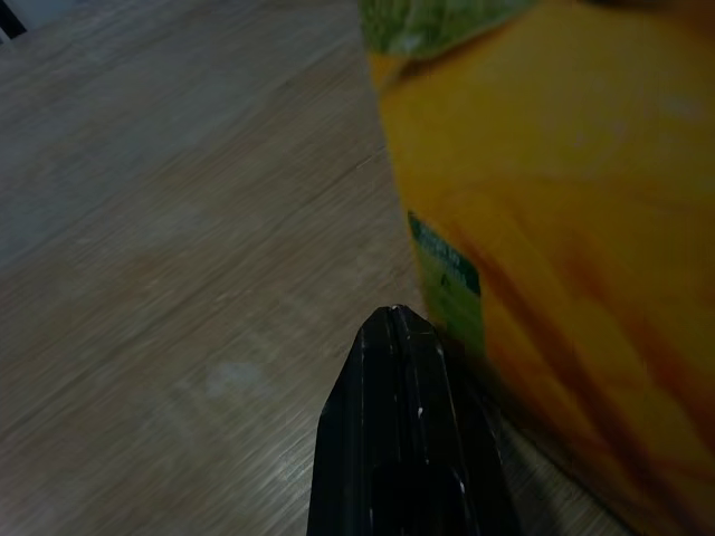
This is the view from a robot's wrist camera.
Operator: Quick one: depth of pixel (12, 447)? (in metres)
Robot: The camera is 0.132 m from pixel (12, 447).
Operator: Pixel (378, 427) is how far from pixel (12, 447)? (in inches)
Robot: Approximately 5.1 in.
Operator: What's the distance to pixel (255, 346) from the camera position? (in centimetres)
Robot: 13.4 cm or so.
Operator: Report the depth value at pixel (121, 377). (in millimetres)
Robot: 139 mm or so.
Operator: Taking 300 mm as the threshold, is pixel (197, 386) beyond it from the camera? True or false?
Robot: false
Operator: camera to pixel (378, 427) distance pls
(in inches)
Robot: Close to 2.6 in.
